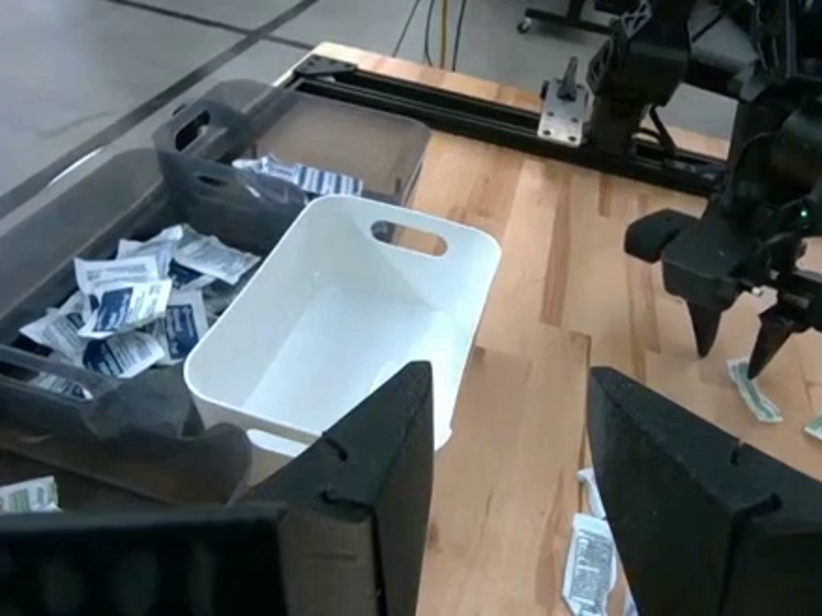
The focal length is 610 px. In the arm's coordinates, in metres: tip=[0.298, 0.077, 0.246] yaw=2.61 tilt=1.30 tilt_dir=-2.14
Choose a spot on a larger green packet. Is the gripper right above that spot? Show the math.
Larger green packet: at (753, 392)
Spot straight below the gripper: below the image
Offset right in the image ≈ 0.248 m
Offset up in the image ≈ 0.253 m
Image right, in the arm's axes = (cos(yaw), sin(yaw)) = (cos(2.61), sin(2.61)) = (-0.862, 0.507)
Image up, in the arm's axes = (-sin(yaw), cos(yaw)) = (-0.507, -0.862)
Move = offset right × image right + offset up × image up = 0.248 × (-0.862, 0.507) + 0.253 × (-0.507, -0.862) = (-0.342, -0.092) m
New position = tip + move = (0.298, 0.077) + (-0.342, -0.092) = (-0.044, -0.015) m
Length of the move = √((-0.342)² + (-0.092)²) = 0.354 m
Lined up (within 0.02 m)? 0.354 ≥ 0.02, so no
